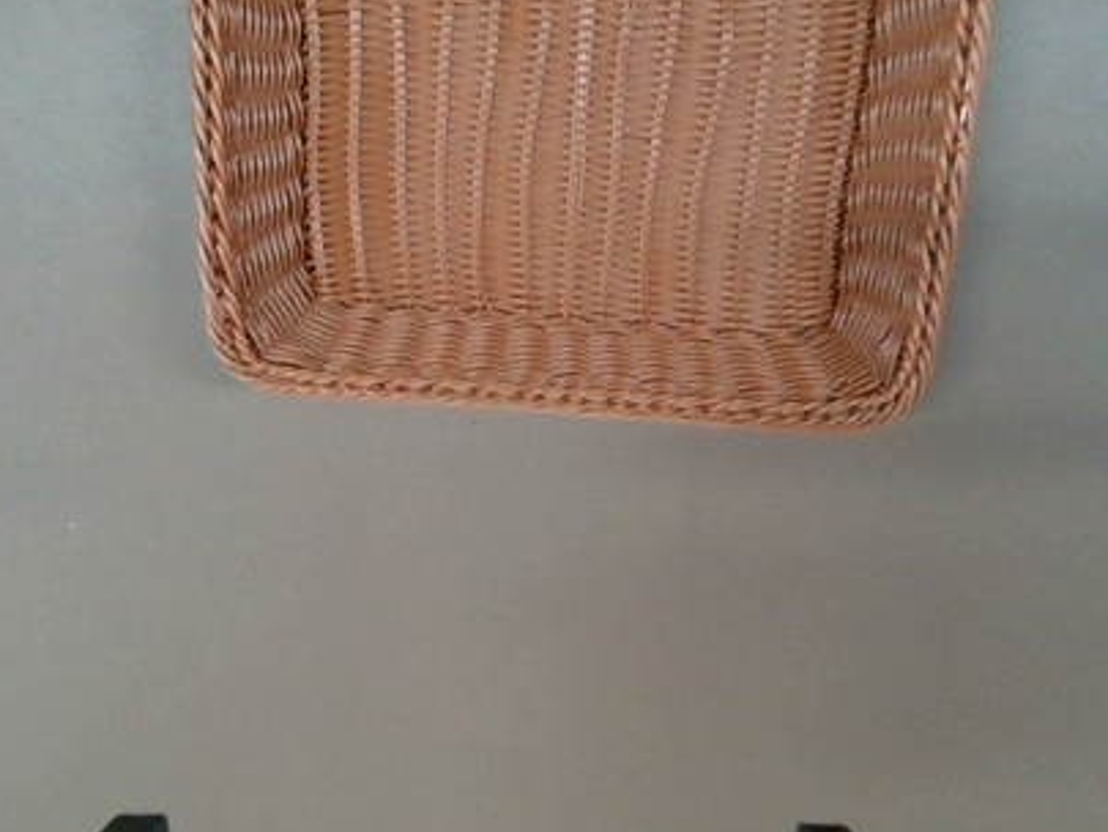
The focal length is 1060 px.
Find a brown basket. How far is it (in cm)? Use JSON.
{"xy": [581, 124], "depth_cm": 52.4}
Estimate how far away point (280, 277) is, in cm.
53.1
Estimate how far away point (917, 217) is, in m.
0.488
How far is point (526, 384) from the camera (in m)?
0.514
